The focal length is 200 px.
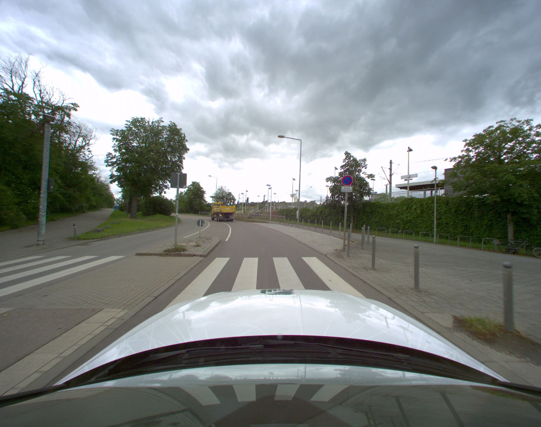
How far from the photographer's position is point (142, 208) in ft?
138

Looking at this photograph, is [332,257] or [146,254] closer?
[332,257]

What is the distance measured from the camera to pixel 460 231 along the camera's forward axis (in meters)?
17.2

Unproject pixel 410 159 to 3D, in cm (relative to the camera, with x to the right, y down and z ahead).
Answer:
(1472, -561, 2187)

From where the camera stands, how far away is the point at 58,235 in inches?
473

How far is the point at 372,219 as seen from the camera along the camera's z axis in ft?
78.3

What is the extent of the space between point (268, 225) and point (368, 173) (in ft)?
42.7

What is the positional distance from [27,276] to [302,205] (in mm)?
32074

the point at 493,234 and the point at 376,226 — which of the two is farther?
the point at 376,226

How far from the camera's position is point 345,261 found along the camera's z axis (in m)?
6.27

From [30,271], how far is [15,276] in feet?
1.42

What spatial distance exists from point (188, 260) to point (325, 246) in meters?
5.66

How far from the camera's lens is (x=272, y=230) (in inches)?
702

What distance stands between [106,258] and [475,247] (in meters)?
21.7

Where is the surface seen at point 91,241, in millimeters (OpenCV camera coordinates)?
(-9547, 1482, 10549)

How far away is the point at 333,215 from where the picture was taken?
28749 millimetres

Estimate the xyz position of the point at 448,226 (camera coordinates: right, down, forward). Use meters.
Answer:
(15.42, 1.24, 17.93)

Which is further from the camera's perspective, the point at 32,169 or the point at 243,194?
the point at 243,194

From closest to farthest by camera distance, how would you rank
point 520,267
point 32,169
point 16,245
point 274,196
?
point 520,267
point 16,245
point 32,169
point 274,196

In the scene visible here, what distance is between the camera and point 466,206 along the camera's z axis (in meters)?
17.0

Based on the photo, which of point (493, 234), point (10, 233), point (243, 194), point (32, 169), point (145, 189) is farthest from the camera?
point (243, 194)

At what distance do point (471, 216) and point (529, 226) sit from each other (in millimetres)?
3118

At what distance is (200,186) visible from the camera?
7109 centimetres
